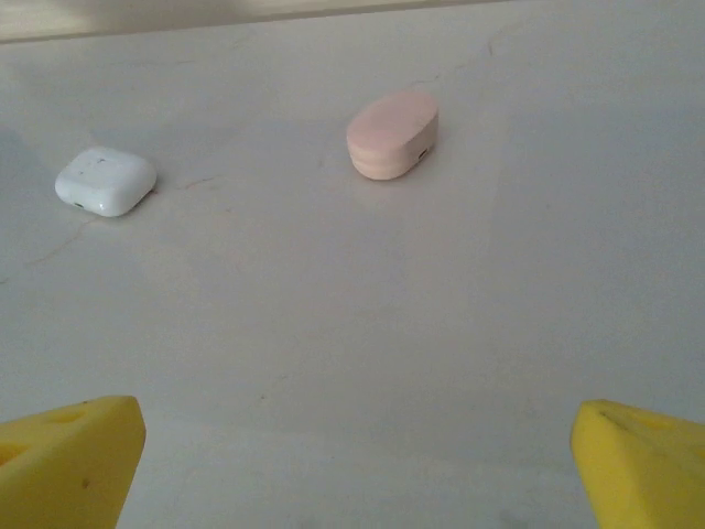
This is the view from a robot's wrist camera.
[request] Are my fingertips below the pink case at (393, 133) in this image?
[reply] Yes.
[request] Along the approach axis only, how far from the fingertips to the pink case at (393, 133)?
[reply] Around 16.6cm forward.
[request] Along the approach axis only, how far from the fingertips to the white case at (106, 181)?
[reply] Around 17.6cm forward.
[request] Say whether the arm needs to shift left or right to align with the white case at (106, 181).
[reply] From what I can see, left.
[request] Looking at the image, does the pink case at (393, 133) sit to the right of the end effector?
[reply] Yes.
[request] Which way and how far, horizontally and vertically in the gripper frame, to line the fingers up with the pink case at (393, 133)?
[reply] Move 2.0cm right and 3.1cm up.
